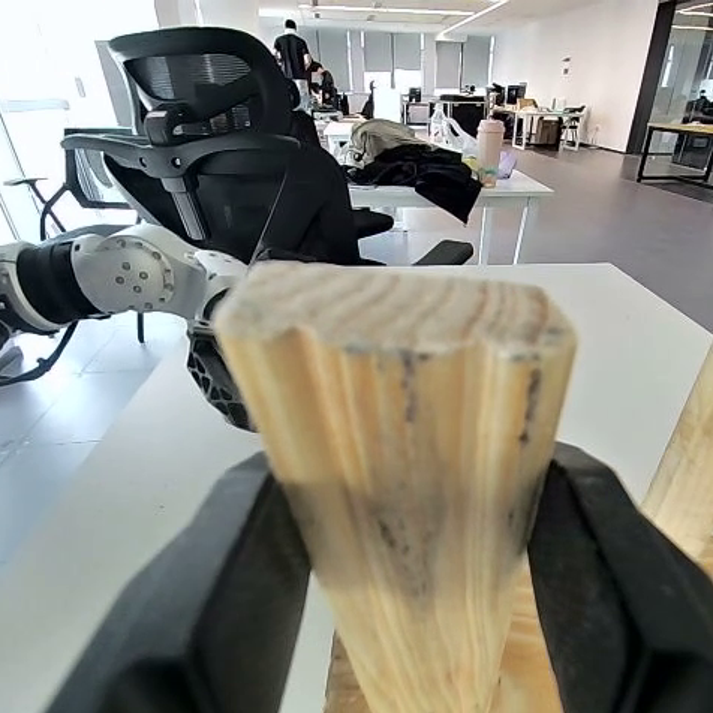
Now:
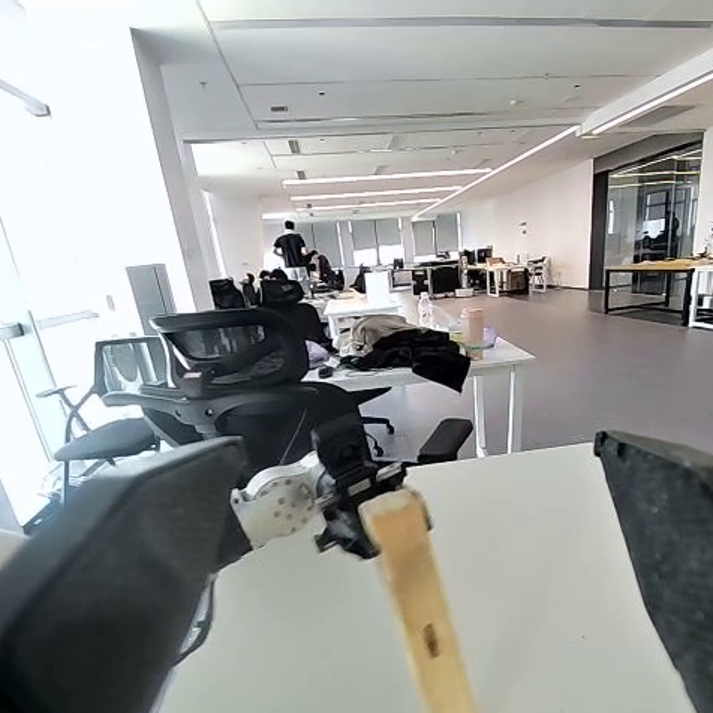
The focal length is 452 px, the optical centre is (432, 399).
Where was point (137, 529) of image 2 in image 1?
on the gripper
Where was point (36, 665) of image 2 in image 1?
on the gripper
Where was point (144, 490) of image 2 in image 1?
on the gripper
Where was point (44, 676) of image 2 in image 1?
on the gripper
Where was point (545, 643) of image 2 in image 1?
hidden
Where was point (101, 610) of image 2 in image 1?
on the gripper
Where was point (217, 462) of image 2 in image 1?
on the gripper
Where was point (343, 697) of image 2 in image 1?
hidden
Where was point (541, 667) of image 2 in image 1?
hidden
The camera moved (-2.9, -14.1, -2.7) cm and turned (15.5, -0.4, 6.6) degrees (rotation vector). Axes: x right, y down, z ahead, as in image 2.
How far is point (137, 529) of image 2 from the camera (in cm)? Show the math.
In image 1: it moves with the camera, so can't triangulate
Depth ≈ 7.0 cm
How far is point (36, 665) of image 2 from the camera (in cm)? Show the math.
In image 1: it moves with the camera, so can't triangulate
Depth ≈ 5.5 cm
